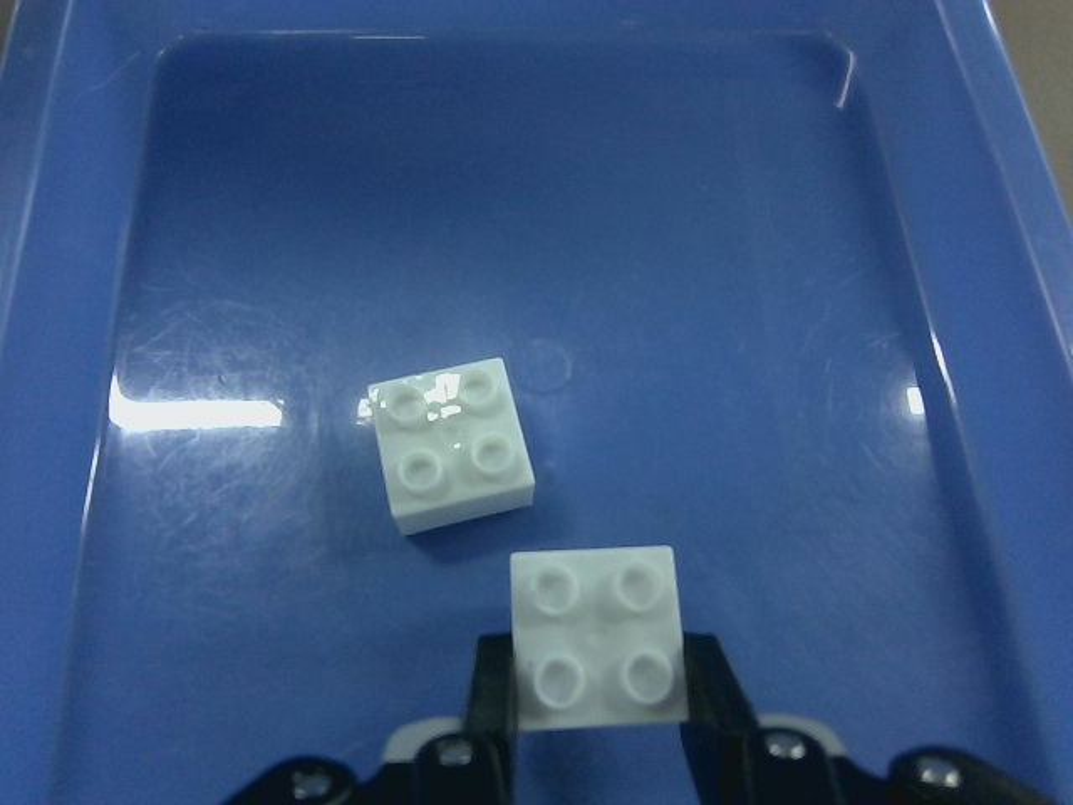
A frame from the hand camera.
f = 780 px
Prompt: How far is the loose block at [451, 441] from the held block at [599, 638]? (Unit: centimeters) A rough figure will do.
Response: Around 6 centimeters, point to point.

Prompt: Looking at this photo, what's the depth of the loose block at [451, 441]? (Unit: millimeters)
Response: Its depth is about 176 millimeters.

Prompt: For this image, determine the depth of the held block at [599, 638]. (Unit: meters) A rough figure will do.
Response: The held block at [599, 638] sits about 0.15 meters away.

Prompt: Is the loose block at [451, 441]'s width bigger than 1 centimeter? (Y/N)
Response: Y

